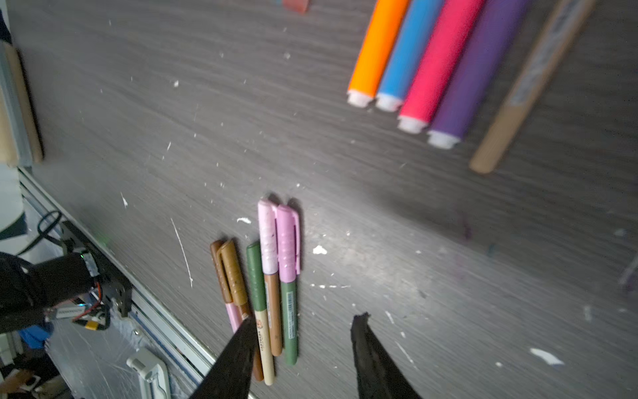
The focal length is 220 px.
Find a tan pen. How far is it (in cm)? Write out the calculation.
Location: (570, 14)
Opposite edges: (519, 76), (542, 90)
Span in the image = √((542 − 519)² + (90 − 76)²) = 27 px
Physical span ≈ 1.1 cm
Depth = focal length × physical span ÷ span in the image = 220 × 1.1 ÷ 27 = 9.0 cm
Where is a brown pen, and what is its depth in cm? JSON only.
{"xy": [227, 252], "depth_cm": 20.6}
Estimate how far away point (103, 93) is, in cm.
26.6
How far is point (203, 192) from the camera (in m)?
0.219
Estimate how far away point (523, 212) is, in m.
0.112
